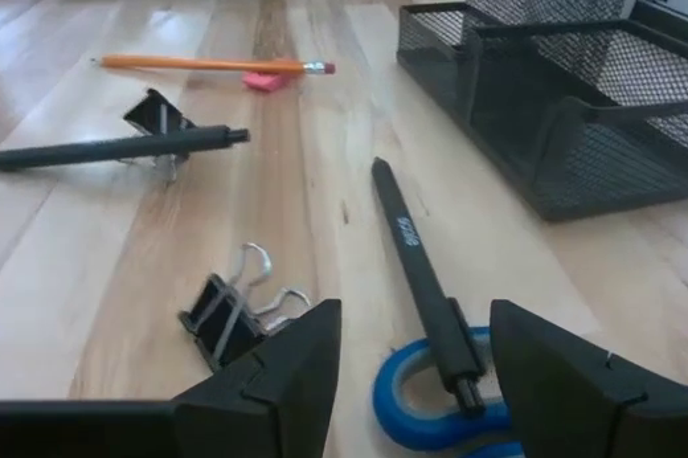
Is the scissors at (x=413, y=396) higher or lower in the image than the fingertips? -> lower
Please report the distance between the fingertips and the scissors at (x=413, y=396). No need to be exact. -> around 35 mm
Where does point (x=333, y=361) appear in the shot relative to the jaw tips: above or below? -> below
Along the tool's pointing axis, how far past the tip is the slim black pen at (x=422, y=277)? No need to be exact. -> around 34 mm
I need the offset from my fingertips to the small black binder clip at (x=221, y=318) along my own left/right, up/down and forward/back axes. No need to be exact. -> 59 mm left, 15 mm down, 22 mm forward
